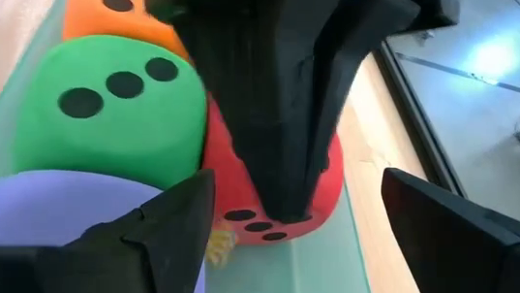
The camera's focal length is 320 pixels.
Query: I need to know whether the red die is less than 2.7 centimetres from the hand's fingertips.
Result: No.
